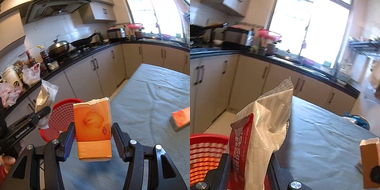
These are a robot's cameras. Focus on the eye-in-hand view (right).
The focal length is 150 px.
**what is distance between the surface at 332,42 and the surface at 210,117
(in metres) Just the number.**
1.94

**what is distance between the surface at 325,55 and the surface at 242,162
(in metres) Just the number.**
2.19

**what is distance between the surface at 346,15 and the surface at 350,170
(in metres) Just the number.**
2.30

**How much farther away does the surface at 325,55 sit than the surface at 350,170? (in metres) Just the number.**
1.76

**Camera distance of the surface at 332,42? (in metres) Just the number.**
2.02

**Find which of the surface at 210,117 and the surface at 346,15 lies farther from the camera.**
surface at 346,15

